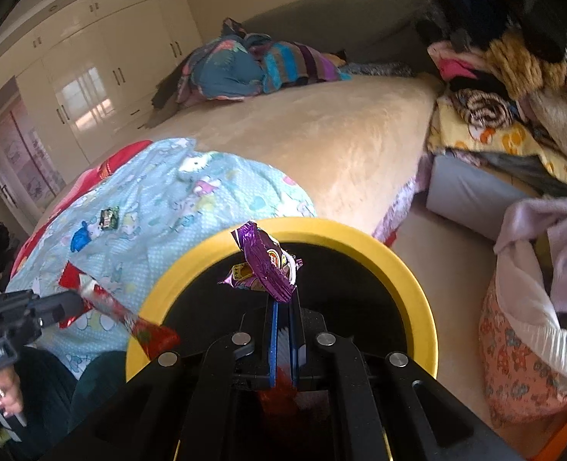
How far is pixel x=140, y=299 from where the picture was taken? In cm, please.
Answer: Looks like 24.9 centimeters.
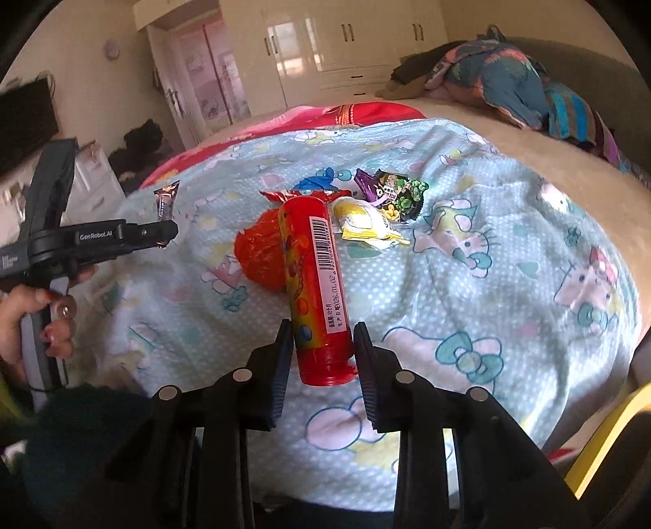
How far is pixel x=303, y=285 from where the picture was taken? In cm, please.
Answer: Looks like 11.4 centimeters.
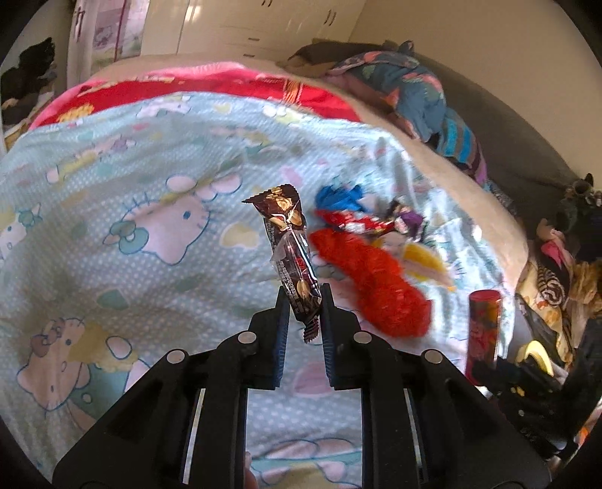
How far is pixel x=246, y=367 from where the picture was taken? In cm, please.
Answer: Looks like 6.8 centimeters.
